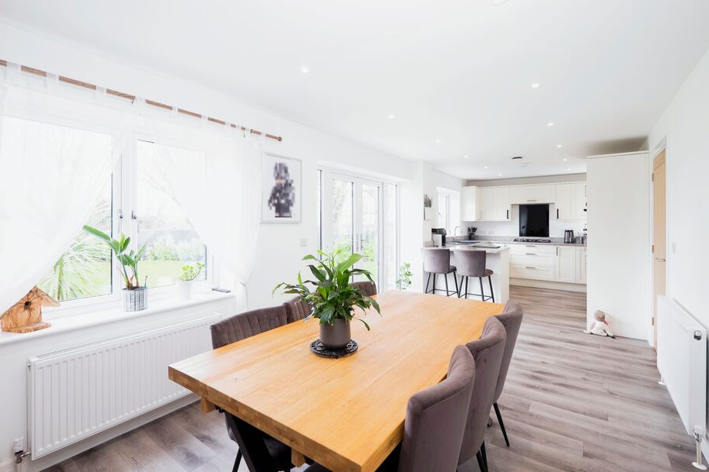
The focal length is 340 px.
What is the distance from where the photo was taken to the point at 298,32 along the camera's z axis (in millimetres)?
1894

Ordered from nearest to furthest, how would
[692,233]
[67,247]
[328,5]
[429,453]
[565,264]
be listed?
[429,453], [328,5], [67,247], [692,233], [565,264]

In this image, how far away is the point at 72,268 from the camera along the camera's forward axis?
7.15 feet

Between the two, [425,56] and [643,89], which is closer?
[425,56]

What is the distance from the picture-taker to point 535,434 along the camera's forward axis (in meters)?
2.22

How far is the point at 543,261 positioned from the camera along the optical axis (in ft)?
23.4

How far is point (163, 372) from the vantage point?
234 centimetres

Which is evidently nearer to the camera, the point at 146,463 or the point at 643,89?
the point at 146,463

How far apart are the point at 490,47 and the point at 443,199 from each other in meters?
5.90

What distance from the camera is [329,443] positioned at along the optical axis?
3.09 ft

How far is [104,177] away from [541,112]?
3.62 m

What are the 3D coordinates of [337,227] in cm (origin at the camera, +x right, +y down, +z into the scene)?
(-23, -11, 458)

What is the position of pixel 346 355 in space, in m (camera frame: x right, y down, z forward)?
(-0.04, 0.55, 1.59)

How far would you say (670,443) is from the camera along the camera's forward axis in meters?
2.14

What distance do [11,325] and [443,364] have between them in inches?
90.8

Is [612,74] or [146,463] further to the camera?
[612,74]

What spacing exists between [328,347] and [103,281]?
1.76 meters

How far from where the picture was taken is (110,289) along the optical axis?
237cm

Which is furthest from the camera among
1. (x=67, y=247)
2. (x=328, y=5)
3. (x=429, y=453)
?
(x=67, y=247)

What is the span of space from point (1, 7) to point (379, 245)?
15.3 feet

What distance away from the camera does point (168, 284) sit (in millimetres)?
2707

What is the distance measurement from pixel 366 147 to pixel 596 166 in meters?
2.86

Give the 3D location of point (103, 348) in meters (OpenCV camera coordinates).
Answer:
(-1.52, 0.68, 2.05)
